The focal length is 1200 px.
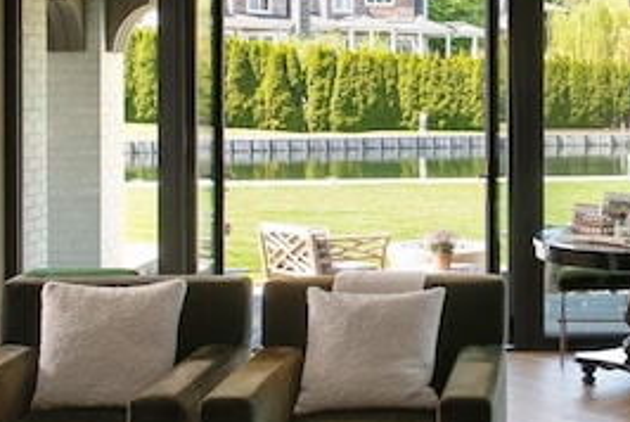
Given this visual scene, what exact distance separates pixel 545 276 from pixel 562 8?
1533 millimetres

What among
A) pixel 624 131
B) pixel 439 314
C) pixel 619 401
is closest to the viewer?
pixel 439 314

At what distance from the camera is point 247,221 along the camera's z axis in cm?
1308

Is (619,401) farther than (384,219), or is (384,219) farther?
(384,219)

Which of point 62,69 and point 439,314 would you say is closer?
point 439,314

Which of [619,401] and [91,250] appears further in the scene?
[91,250]

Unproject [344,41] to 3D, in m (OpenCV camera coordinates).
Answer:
(0.30, -1.75, 12.44)

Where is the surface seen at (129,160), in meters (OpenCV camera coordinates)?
(-1.05, -0.30, 7.10)

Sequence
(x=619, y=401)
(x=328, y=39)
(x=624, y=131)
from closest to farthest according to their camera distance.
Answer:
(x=619, y=401) < (x=624, y=131) < (x=328, y=39)

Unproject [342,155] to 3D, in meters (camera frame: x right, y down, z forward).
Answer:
(0.29, -0.59, 12.79)

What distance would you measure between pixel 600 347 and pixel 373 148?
19.8 ft

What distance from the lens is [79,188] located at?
7.28 meters

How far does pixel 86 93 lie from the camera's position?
7191 mm

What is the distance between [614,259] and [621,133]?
1.37m

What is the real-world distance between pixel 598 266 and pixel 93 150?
3.12 m

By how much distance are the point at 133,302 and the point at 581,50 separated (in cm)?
337

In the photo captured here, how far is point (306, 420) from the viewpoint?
13.1 ft

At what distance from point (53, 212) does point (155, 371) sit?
10.6 feet

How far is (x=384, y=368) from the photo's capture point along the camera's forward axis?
4.07 m

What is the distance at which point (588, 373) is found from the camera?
19.8ft

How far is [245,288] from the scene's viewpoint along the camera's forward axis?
4.51 metres

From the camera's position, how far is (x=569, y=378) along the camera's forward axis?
6.17 metres

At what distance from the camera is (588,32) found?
666 centimetres
